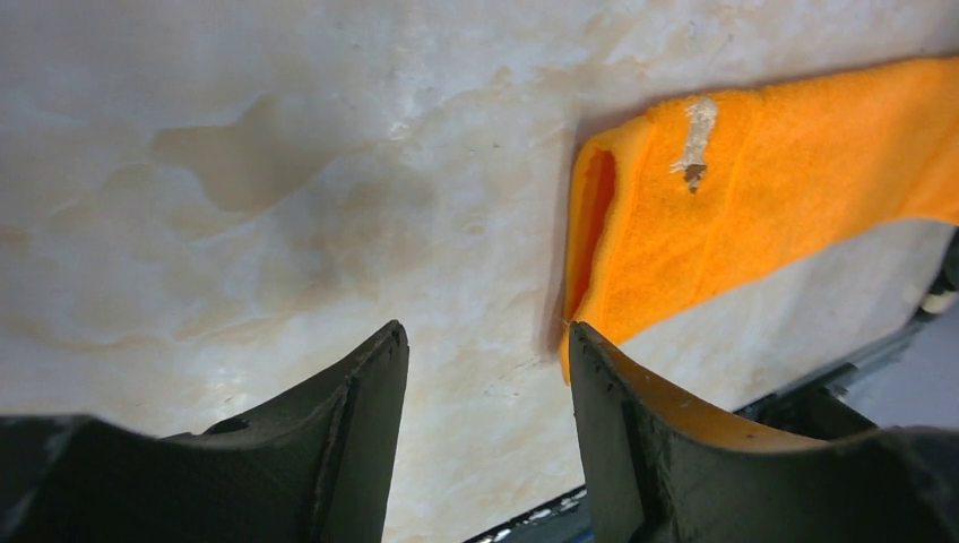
Q1. Based on this wrist cam shot, is the orange towel seen at <827, 157> left of where the TCP is now?
a. Yes
b. No
A1. b. No

Q2. How far away along the pointing direction is the orange towel seen at <827, 157> from the gripper fingertips?
a. 24.6 centimeters
b. 14.7 centimeters
A2. b. 14.7 centimeters

